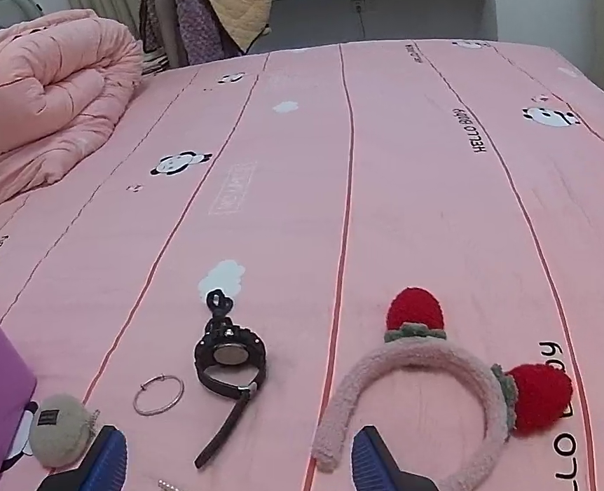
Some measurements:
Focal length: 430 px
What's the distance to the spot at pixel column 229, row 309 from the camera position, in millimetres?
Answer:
469 millimetres or so.
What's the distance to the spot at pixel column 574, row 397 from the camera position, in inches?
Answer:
Roughly 12 inches from the viewpoint.
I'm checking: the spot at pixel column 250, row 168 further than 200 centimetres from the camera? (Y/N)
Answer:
N
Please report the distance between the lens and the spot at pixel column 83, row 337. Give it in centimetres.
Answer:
Somewhere near 47 centimetres.
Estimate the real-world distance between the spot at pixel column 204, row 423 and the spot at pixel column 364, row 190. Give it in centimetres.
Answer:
Estimated: 40 centimetres.
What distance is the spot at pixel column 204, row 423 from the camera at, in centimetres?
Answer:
The depth is 36 centimetres.
